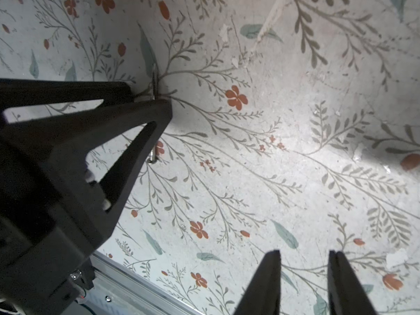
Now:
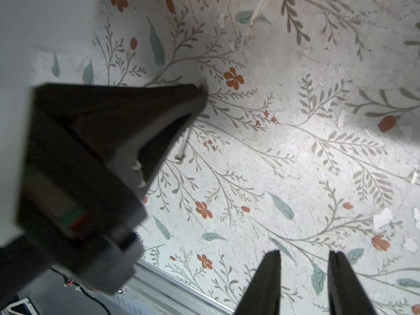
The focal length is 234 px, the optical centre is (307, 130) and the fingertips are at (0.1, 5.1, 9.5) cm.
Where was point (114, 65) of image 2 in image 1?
[100, 71]
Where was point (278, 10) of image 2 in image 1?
[291, 27]
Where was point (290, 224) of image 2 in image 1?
[293, 253]
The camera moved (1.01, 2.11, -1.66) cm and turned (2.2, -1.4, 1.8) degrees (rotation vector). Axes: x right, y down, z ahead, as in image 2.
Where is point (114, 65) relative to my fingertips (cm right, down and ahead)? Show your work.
Match in image 1: (100, 71)
Lens distortion: small
Without the rotation = (100, 71) rotated by (-2.2, 1.4, -1.8) degrees = (110, 88)
Parallax in y = 88 − 65 = 23 px
Pixels from centre = 88 − 130 = -42 px
Depth = (focal length × move down − pixels from centre × move ahead) ÷ parallax = (234 × 2.11 − (-42) × (-1.66)) ÷ 23 = (493.74 − 69.72) ÷ 23 = 424.02 ÷ 23 = 18.4 cm
Right of the camera ≈ -15.2 cm
Down from the camera ≈ -4.8 cm
From the fingertips = (right, down, depth) − fingertips = (-15.2, -4.8, 18.4) − (0.1, 5.1, 9.5) = (-15.3, -9.9, 8.9) cm
Between the fingers? no
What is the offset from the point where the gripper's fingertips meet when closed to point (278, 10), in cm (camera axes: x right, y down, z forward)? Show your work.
Match in image 1: (291, 27)
Lens distortion: small, but non-square pixels can throw off triangulation
Depth by eye ≈ 13.3 cm
Right of the camera ≈ -1.7 cm
Down from the camera ≈ -6.4 cm
From the fingertips = (right, down, depth) − fingertips = (-1.7, -6.4, 13.3) − (0.1, 5.1, 9.5) = (-1.8, -11.5, 3.8) cm
Between the fingers? no
